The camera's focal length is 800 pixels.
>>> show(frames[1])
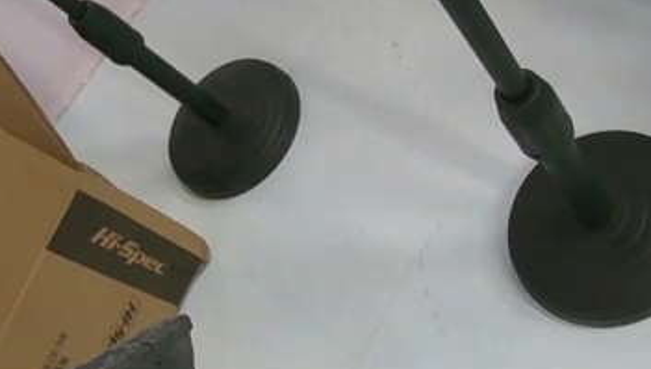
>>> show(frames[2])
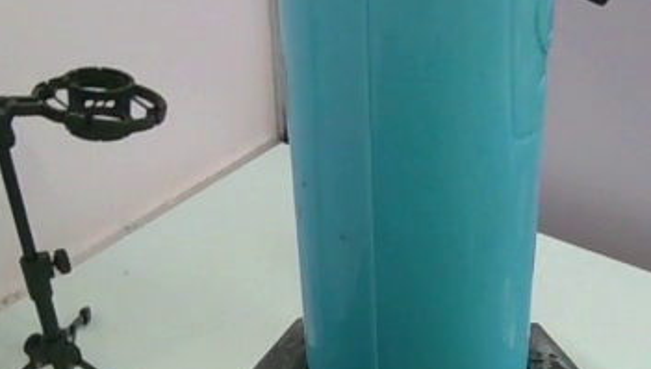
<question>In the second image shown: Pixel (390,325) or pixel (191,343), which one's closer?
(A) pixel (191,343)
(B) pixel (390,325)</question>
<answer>B</answer>
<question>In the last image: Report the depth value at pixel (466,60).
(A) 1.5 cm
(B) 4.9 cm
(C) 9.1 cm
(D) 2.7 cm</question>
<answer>C</answer>
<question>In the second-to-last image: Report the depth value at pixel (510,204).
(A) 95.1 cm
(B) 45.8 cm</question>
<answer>B</answer>
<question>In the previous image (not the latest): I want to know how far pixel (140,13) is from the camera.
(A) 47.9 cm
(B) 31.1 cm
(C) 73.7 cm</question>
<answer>C</answer>
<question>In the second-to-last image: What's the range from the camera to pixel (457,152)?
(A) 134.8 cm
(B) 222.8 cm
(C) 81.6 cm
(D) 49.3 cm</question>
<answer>D</answer>
